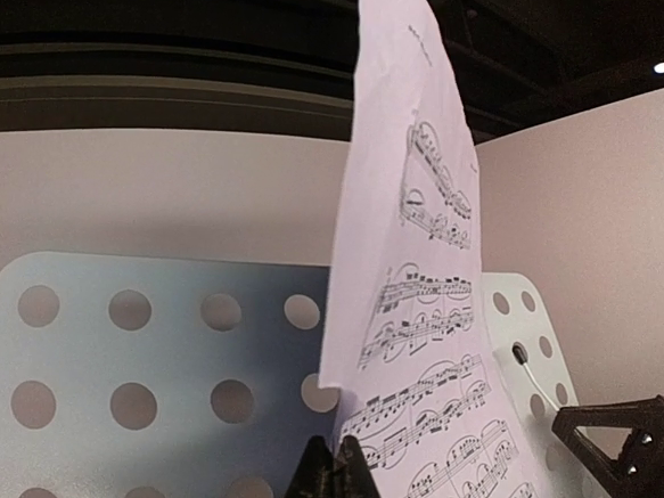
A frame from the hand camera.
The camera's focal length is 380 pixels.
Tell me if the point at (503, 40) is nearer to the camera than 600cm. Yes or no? yes
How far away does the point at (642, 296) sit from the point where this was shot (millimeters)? about 473mm
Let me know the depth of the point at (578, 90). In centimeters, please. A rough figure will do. about 282cm
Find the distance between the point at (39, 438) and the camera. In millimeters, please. about 108mm
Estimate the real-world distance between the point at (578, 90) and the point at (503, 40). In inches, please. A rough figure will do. about 36in
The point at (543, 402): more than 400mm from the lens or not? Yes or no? no
